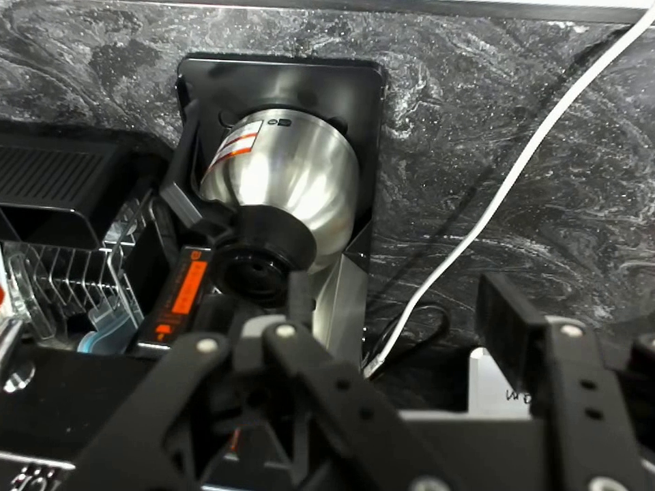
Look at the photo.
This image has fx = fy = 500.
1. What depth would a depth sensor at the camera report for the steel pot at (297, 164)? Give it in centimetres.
49.6
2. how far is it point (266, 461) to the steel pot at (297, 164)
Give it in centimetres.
30.7
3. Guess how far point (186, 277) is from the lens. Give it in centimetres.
31.5
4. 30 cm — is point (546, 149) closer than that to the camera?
no
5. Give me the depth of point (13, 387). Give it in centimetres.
27.2
